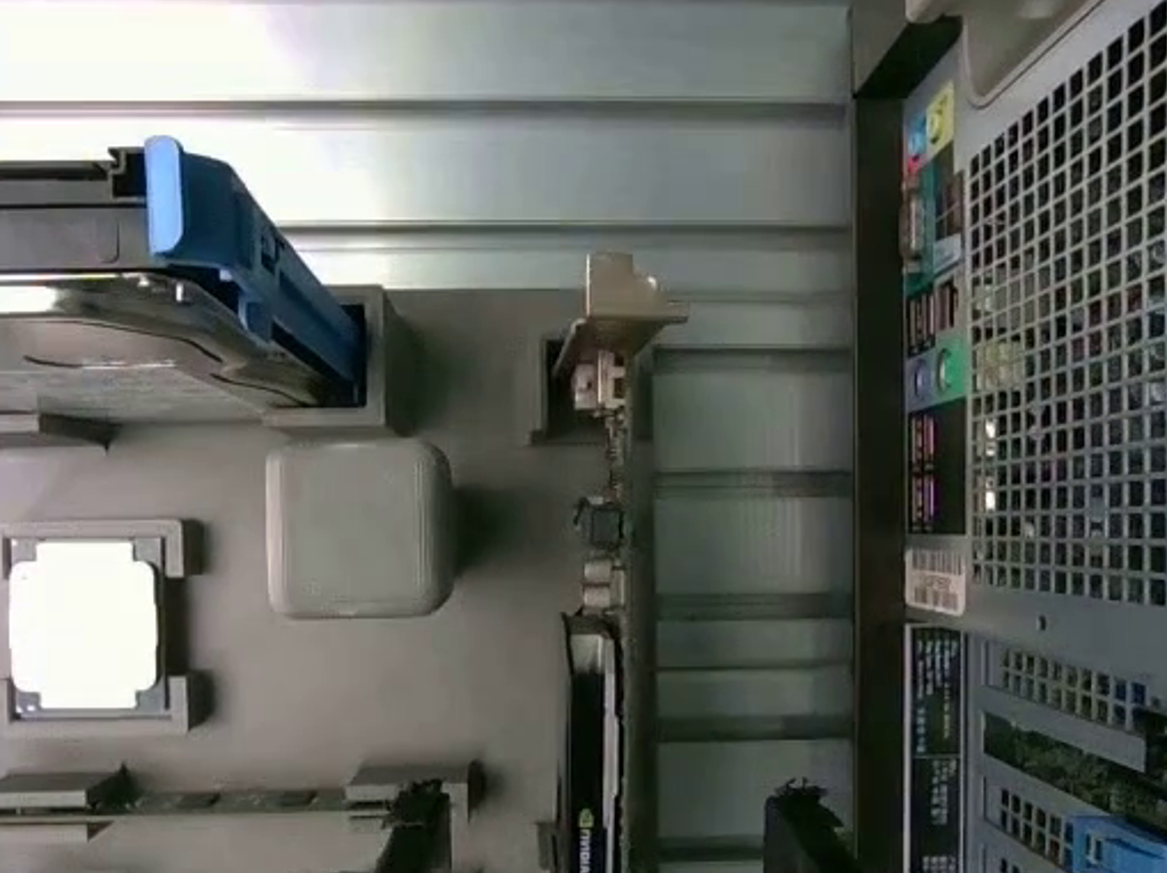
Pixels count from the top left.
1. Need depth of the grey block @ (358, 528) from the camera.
14.4 centimetres
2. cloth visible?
nope
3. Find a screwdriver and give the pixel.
not in this picture
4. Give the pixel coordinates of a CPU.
(85, 628)
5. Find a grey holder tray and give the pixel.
(494, 564)
